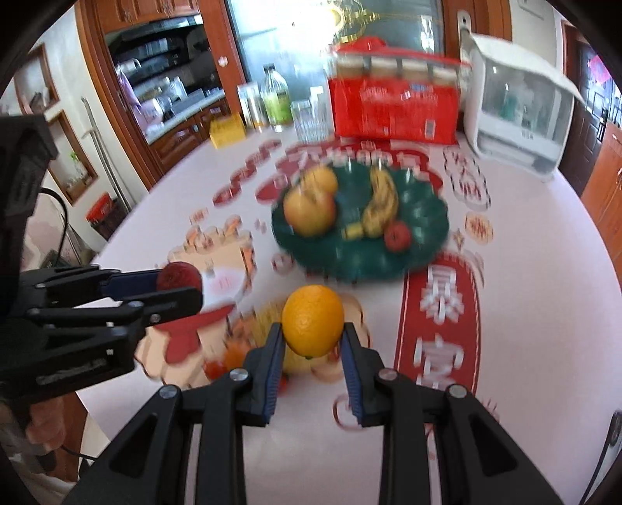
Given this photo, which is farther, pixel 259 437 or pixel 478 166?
pixel 478 166

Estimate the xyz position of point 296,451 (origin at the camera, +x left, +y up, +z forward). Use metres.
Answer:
(0.015, -0.167, 0.167)

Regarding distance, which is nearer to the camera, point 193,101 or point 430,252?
point 430,252

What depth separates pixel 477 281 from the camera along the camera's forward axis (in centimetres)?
23.7

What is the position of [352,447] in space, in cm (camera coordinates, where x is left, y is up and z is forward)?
(-3.5, -15.9, 16.4)

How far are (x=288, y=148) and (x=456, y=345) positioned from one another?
49.9cm

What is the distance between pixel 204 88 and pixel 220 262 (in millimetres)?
1985

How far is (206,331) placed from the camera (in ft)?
0.830

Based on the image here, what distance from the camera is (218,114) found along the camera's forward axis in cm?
146.9

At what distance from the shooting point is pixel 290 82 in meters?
0.543

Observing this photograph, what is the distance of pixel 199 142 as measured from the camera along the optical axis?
1387 mm

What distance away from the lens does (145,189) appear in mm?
1121

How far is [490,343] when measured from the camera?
7.55 inches

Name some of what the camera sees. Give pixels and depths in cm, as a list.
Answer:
- orange (313, 321): 10.6 cm

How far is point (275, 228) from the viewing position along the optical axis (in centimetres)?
29.7

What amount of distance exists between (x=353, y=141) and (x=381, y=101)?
0.117 metres

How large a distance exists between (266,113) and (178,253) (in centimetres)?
49.6

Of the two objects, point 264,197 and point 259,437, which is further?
point 264,197
